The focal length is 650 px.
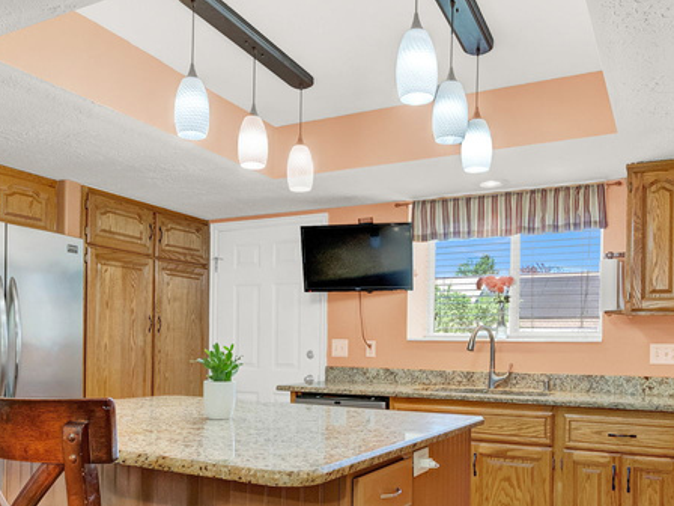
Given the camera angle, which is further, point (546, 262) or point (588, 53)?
point (546, 262)

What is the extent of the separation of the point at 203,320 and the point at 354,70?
258 centimetres

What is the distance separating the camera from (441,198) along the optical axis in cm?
447

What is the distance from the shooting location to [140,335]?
14.8 feet

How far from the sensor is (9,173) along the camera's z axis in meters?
3.81

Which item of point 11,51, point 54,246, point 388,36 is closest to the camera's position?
point 11,51

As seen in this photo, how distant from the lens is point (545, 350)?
13.3ft

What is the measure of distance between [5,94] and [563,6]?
2.30 metres

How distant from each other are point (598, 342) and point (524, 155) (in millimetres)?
1277

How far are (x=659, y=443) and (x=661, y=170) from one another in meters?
1.47

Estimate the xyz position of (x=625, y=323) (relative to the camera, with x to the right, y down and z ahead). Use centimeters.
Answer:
(172, 44, 386)

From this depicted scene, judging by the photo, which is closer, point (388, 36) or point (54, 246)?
point (388, 36)

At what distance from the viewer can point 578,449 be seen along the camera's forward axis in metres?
3.25

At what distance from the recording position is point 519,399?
337 cm

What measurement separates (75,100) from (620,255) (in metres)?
3.04

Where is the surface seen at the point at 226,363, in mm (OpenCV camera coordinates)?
(-358, 368, 2046)

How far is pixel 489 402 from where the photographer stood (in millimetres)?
3461

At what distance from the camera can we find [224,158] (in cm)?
371

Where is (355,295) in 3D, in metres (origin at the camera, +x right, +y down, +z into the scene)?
(0.13, 0.34, 4.73)

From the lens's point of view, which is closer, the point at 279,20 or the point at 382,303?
the point at 279,20

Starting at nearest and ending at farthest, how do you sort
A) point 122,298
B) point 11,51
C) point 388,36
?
point 11,51 < point 388,36 < point 122,298

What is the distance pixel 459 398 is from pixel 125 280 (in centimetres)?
241

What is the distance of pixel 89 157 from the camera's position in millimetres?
3606
